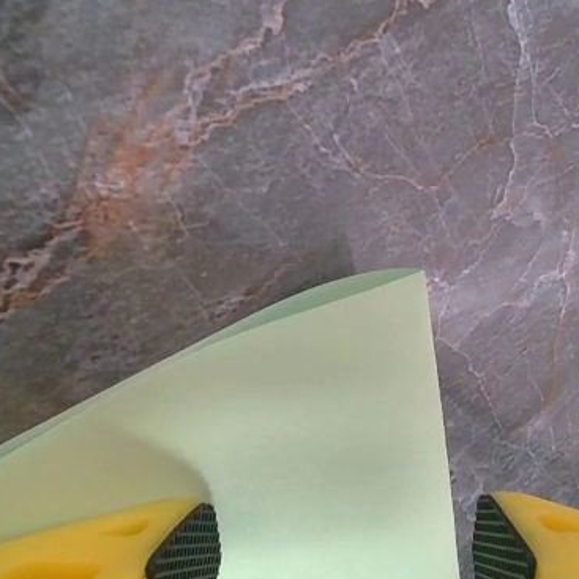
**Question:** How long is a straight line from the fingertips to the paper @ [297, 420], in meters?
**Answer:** 0.016 m

